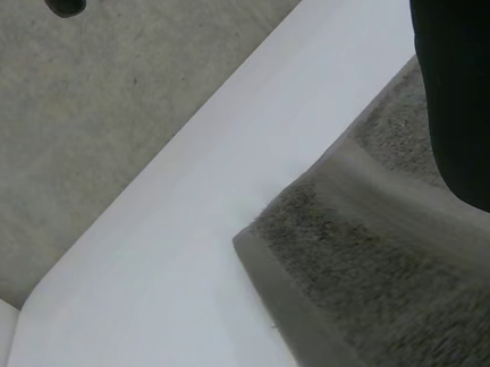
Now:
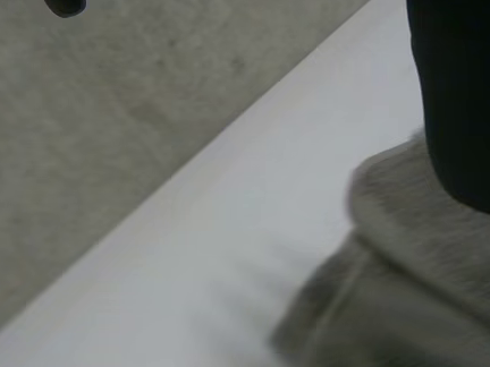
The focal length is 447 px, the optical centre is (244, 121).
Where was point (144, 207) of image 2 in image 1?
[250, 61]
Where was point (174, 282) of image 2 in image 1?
[310, 105]
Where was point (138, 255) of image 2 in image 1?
[260, 96]
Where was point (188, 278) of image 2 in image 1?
[326, 98]
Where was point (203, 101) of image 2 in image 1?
out of view
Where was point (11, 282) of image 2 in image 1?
[138, 136]
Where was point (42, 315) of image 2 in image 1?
[174, 159]
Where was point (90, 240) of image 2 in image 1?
[202, 97]
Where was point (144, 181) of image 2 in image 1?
[246, 38]
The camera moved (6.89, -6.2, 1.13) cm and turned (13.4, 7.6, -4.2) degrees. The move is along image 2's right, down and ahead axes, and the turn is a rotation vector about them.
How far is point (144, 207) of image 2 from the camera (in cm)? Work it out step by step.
In image 1: (250, 61)
Lens distortion: small
Corrected for the turn = (250, 61) rotated by (-13.4, -7.6, 4.2) degrees = (191, 164)
Shift in x = 191 - 144 = 47 px
Pixels from centre = 191 - 244 = -53 px
Depth = (focal length × move right - pixels from centre × move ahead) / shift = (447 × 6.89 - (-53) × 1.13) / 47 = (3079.83 - (-59.89)) / 47 = 3139.72 / 47 = 66.8 cm
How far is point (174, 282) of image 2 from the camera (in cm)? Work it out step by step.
In image 1: (310, 105)
Lens distortion: small
Corrected for the turn = (310, 105) rotated by (-13.4, -7.6, 4.2) degrees = (248, 213)
Shift in x = 248 - 174 = 74 px
Pixels from centre = 248 - 244 = 4 px
Depth = (focal length × move right - pixels from centre × move ahead) / shift = (447 × 6.89 - 4 × 1.13) / 74 = (3079.83 - 4.52) / 74 = 3075.31 / 74 = 41.6 cm
